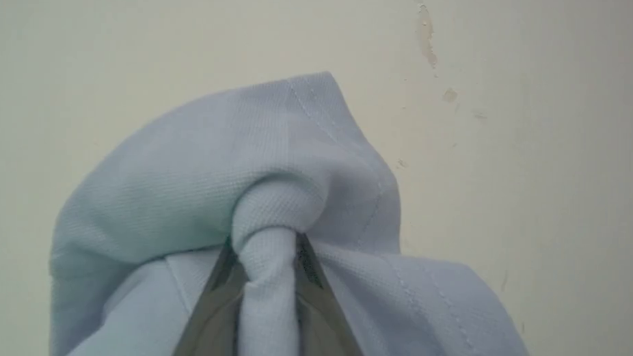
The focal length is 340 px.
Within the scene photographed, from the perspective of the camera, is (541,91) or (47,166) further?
(541,91)

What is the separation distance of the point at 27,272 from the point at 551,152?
2.398 ft

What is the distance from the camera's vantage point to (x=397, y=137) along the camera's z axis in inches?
18.27

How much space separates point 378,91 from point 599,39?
302 mm

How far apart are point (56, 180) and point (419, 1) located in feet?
1.791

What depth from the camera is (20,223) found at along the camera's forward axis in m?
0.421

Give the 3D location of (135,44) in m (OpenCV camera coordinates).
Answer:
(-0.243, -0.179, 0.431)

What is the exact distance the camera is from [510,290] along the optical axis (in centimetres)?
44.5

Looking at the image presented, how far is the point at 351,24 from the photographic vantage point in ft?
1.509

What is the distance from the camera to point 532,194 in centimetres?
44.9

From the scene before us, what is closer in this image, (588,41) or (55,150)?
(55,150)

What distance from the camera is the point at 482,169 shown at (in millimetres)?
456

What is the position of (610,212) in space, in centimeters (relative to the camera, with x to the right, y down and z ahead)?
(36.5, 4.4, 44.8)

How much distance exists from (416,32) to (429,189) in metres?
0.208

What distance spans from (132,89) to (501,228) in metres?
0.509

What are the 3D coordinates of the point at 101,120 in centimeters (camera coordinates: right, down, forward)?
(-29.1, -7.8, 42.8)

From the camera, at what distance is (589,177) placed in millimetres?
455

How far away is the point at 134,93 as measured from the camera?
0.431 m

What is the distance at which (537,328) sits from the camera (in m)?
0.451

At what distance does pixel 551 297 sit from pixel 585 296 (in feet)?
0.141

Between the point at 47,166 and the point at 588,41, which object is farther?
the point at 588,41
